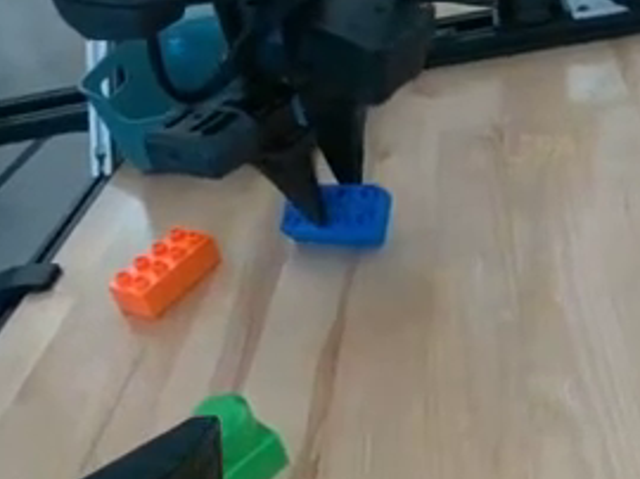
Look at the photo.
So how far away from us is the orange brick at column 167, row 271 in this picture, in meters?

Around 0.445 meters.

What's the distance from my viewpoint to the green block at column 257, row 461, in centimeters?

Around 31.9 centimeters.

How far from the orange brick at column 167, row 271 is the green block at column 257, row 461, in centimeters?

Around 16.9 centimeters.

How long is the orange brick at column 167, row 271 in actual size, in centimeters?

Around 6.7 centimeters.

